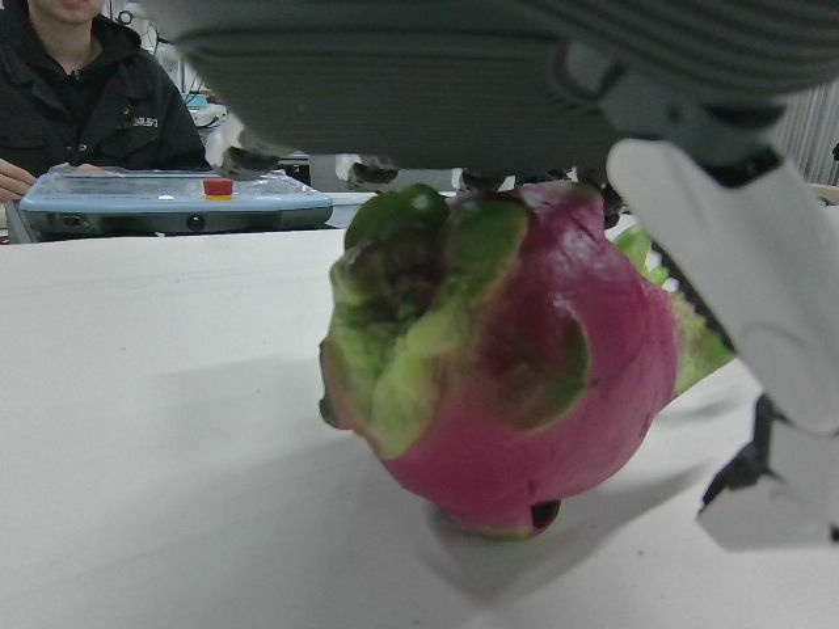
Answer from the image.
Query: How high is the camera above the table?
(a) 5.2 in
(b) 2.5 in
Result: (a)
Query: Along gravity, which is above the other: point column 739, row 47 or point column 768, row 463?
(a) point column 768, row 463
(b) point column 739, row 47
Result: (b)
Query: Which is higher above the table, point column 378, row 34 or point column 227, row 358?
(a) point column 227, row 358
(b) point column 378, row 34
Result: (b)
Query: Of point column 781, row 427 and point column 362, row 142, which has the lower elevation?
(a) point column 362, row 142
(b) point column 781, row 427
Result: (b)
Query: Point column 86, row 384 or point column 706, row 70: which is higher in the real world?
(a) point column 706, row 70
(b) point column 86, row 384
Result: (a)
